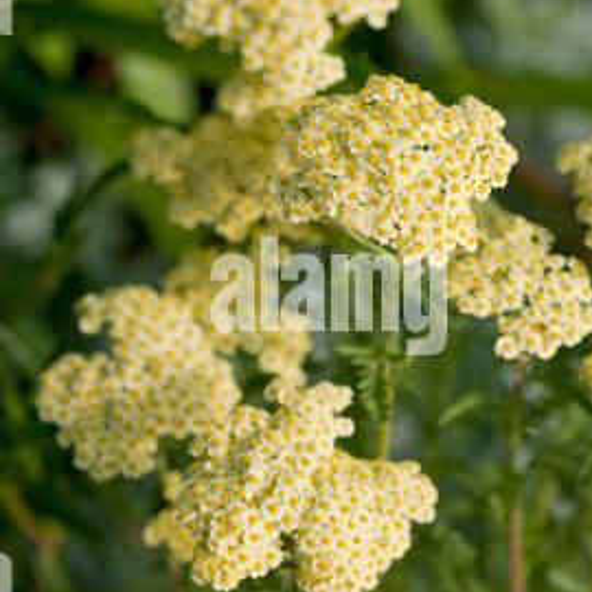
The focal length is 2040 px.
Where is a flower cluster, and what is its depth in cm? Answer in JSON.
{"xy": [294, 501], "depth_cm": 51.2}
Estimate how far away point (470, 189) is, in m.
0.508
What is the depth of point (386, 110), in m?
0.510
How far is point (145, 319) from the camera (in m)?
0.579
